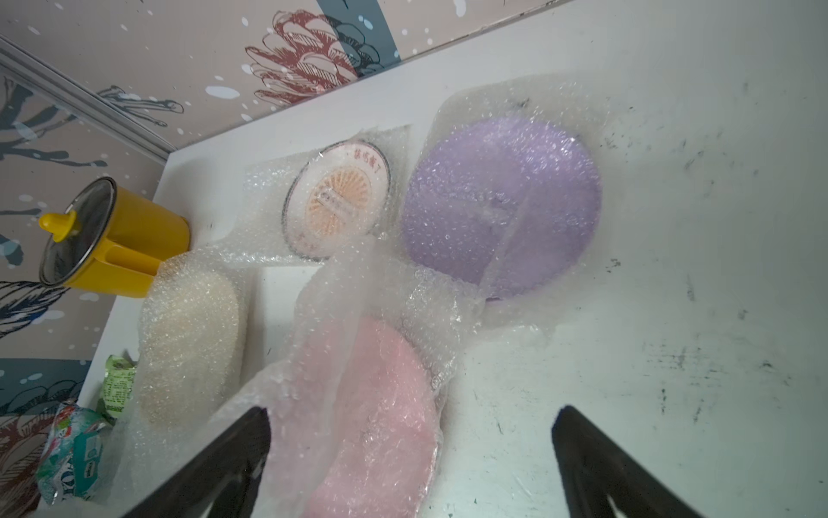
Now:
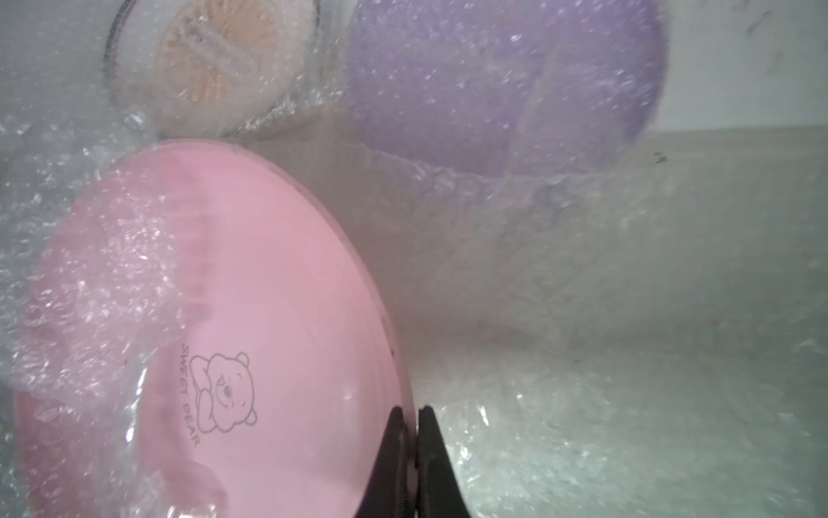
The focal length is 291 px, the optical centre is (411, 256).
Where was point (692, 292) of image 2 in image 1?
[637, 368]
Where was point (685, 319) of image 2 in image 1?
[631, 389]
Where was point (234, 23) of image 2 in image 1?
[345, 191]
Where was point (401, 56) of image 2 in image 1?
[431, 211]
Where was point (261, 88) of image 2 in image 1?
[357, 228]
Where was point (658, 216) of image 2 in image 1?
[609, 309]
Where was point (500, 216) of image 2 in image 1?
[495, 306]
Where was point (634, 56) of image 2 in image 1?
[574, 206]
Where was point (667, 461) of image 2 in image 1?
hidden
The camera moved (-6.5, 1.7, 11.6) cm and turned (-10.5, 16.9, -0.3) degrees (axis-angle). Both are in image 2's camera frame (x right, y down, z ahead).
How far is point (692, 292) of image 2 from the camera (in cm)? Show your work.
Same point in image 1: (637, 368)
Lens distortion: small
Corrected for the turn = (637, 368) rotated by (10.5, -16.9, 0.3) degrees = (515, 299)
Parallax in x = 515 - 692 = -177 px
Pixels from centre = 515 - 411 = 104 px
Depth = (focal length · move right - pixels from centre · move ahead) / parallax = (291 · (-6.5) - 104 · 11.6) / (-177) = (-1891.5 - 1206.4) / (-177) = -3097.9 / (-177) = 17.5 cm
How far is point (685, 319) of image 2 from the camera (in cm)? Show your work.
Same point in image 1: (631, 389)
Lens distortion: small, but non-square pixels can throw off triangulation
Estimated depth ≈ 17.4 cm
